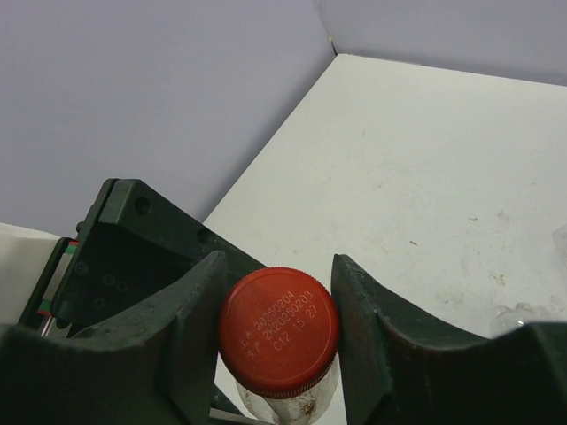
what sideways move puts the gripper in line with the red cap @ column 279, row 316?
Right: 0.1 centimeters
